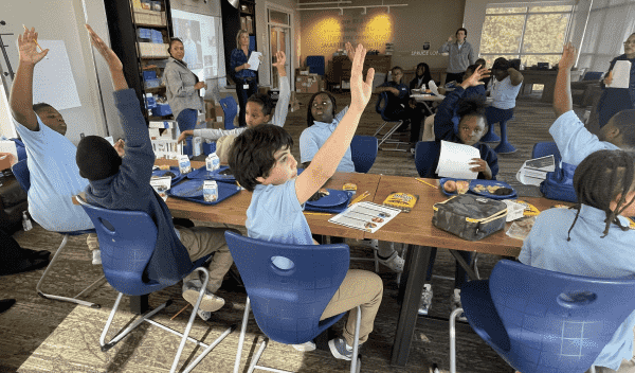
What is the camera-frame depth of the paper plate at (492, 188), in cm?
193.7
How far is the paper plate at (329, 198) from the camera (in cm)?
179.7
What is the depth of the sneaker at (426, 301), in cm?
220.5
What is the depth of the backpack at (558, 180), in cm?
185.7
